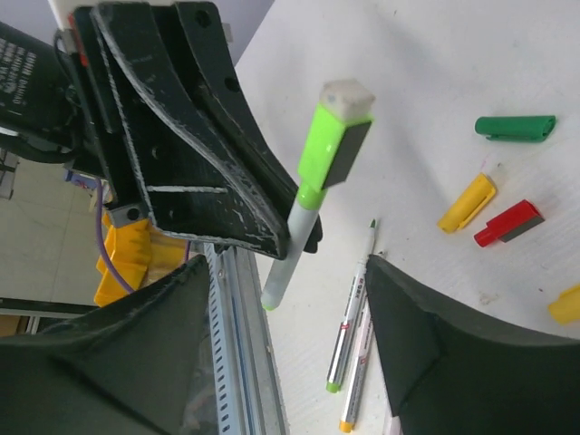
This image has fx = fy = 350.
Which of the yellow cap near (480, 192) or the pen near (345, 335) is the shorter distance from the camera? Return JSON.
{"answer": "yellow cap"}
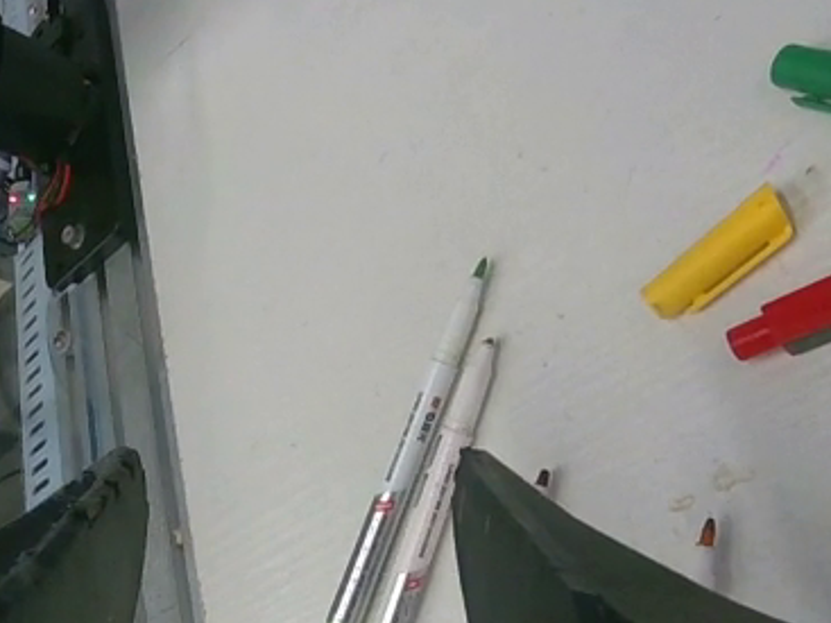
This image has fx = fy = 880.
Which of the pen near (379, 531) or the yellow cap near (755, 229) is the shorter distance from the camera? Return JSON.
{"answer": "yellow cap"}
